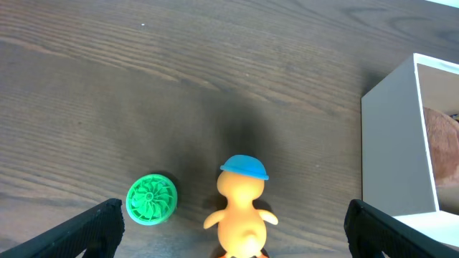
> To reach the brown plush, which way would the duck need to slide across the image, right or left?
right
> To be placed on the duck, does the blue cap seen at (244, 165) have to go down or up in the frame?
down
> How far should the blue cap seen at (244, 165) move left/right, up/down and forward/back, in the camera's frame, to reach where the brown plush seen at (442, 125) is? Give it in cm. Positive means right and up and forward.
(+21.4, +4.2, +0.2)
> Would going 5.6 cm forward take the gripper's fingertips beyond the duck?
no
